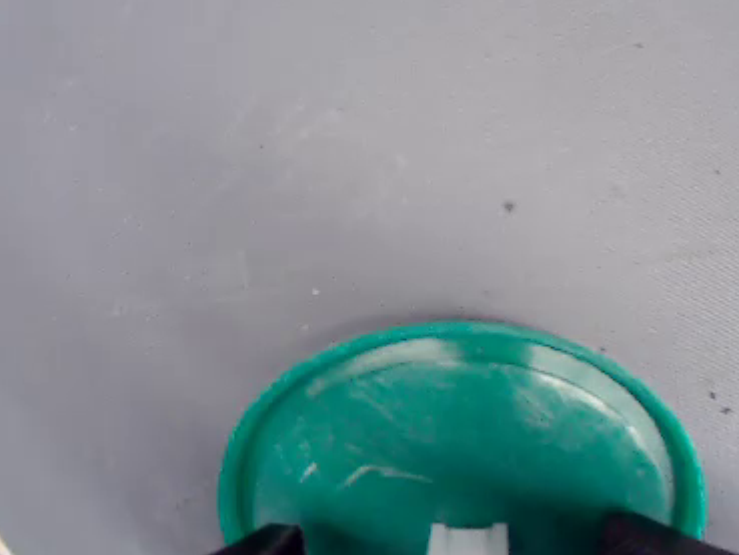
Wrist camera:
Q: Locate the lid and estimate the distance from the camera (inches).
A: (403, 429), 3.3 inches
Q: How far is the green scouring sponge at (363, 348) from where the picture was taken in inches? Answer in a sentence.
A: I don't see a green scouring sponge.
